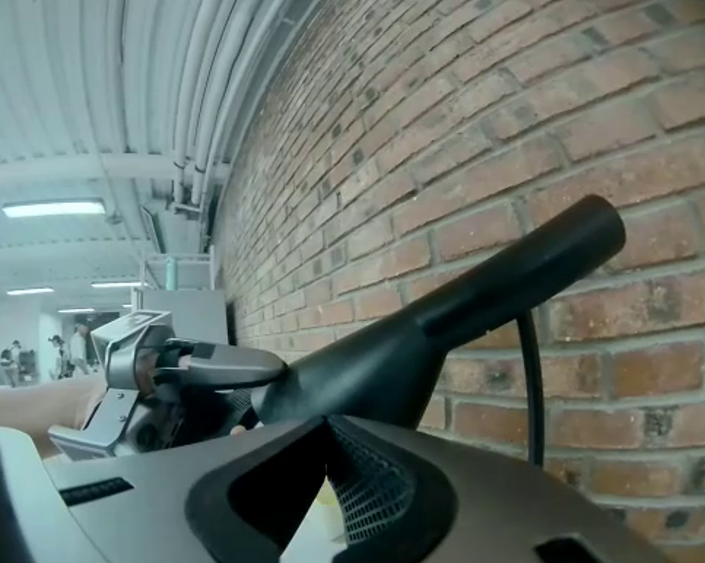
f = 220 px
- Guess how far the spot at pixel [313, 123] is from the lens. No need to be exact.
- Estimated at 0.56 meters.
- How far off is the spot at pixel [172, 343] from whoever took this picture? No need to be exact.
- Its depth is about 0.15 meters.
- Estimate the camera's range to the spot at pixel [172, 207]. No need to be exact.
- 1.88 meters from the camera.
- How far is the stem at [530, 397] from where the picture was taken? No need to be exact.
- 0.12 meters from the camera.
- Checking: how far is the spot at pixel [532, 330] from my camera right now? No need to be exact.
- Around 0.13 meters.
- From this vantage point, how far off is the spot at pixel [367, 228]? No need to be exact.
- It's roughly 0.40 meters from the lens.
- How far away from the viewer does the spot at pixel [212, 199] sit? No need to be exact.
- The spot at pixel [212, 199] sits about 2.09 meters away.
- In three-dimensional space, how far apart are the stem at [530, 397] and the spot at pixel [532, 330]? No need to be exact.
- 0.05 meters or so.
